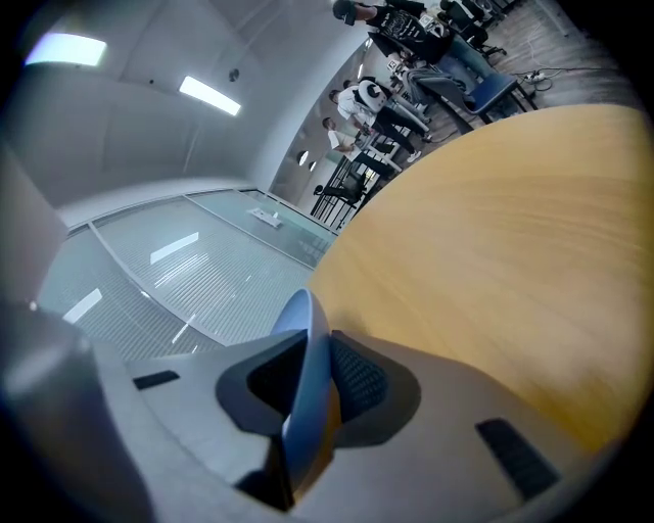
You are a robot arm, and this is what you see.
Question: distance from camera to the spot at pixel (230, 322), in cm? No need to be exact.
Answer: Around 75 cm

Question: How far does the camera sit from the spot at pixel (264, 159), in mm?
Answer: Around 3126 mm

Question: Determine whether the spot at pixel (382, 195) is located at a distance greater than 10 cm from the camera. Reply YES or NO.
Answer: YES

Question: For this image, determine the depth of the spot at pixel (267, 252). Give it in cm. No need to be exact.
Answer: Around 149 cm

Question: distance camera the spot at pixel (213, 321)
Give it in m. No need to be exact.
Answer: Around 0.69 m

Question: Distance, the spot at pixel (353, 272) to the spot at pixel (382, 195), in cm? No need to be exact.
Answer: Around 19 cm

